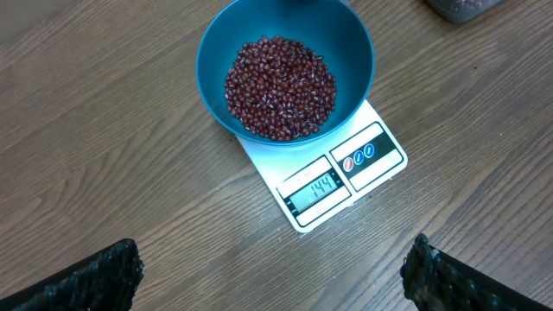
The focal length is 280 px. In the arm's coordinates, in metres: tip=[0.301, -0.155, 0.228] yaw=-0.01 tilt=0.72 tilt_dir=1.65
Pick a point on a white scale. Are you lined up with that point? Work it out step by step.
White scale: pixel (320, 174)
Spot straight below the gripper: (291, 239)
Offset right in the picture ~ 0.033 m
Offset up in the picture ~ 0.071 m
Picture right, in the arm's axes = (cos(yaw), sin(yaw)) = (cos(-0.01), sin(-0.01)) = (1.000, -0.010)
Picture up, in the arm's axes = (-sin(yaw), cos(yaw)) = (0.010, 1.000)
Move = offset right * picture right + offset up * picture up = 0.033 * (1.000, -0.010) + 0.071 * (0.010, 1.000) = (0.034, 0.071) m
Goal = tip + move = (0.301, -0.155) + (0.034, 0.071) = (0.335, -0.084) m
Length of the move = sqrt(0.034**2 + 0.071**2) = 0.079 m
Lined up (within 0.02 m)? 0.079 >= 0.02, so no
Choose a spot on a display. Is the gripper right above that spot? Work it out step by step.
Display: pixel (312, 193)
Spot straight below the gripper: (291, 239)
Offset right in the picture ~ 0.025 m
Offset up in the picture ~ 0.049 m
Picture right, in the arm's axes = (cos(yaw), sin(yaw)) = (cos(-0.01), sin(-0.01)) = (1.000, -0.010)
Picture up, in the arm's axes = (-sin(yaw), cos(yaw)) = (0.010, 1.000)
Move = offset right * picture right + offset up * picture up = 0.025 * (1.000, -0.010) + 0.049 * (0.010, 1.000) = (0.025, 0.049) m
Goal = tip + move = (0.301, -0.155) + (0.025, 0.049) = (0.326, -0.106) m
Length of the move = sqrt(0.025**2 + 0.049**2) = 0.055 m
Lined up (within 0.02 m)? 0.055 >= 0.02, so no
